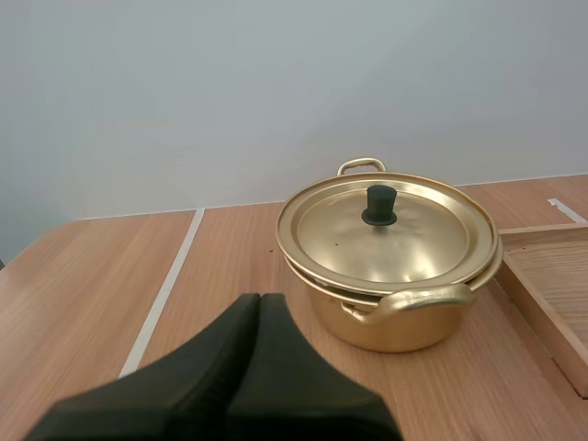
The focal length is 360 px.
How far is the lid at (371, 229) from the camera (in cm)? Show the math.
True span ≈ 16.7 cm
Endpoints: (290, 200), (484, 269)
Span in the image = √((484 − 290)² + (269 − 200)²) = 206 px
Distance from the camera = focal length × true span ÷ span in the image = 360 × 16.7 ÷ 206 = 29.2 cm
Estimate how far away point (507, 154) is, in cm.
46.8
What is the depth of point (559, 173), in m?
0.481
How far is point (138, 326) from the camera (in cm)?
31.5
